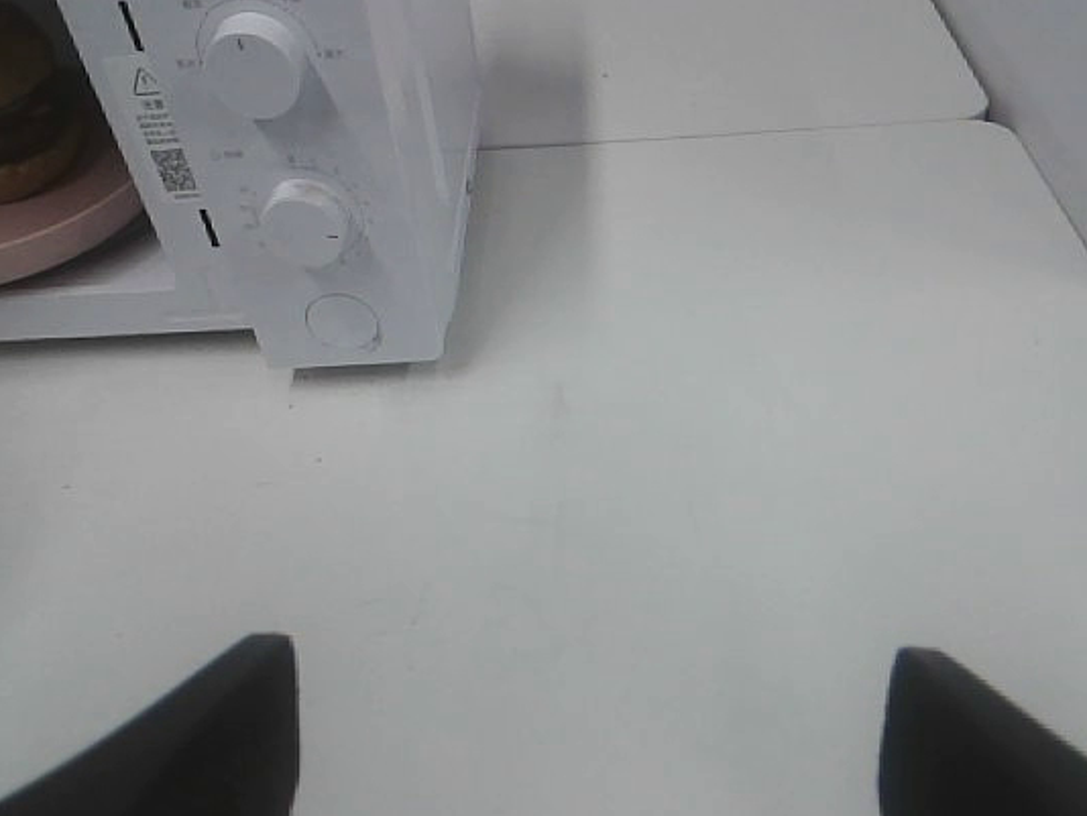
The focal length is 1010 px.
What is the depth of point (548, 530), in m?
0.460
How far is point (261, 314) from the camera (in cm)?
49.4
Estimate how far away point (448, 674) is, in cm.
41.2
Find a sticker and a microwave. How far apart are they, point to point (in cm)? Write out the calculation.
Sticker: pixel (147, 117), depth: about 42.2 cm
Microwave: pixel (269, 184), depth: about 44.4 cm
Gap in the image plane: about 4.8 cm
Depth gap = 44.4 - 42.2 = 2.2 cm
Total distance = sqrt(gap in the image plane^2 + depth gap^2) = sqrt(4.8^2 + 2.2^2) = 5.3 cm
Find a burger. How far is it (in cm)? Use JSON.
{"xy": [17, 123], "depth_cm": 54.8}
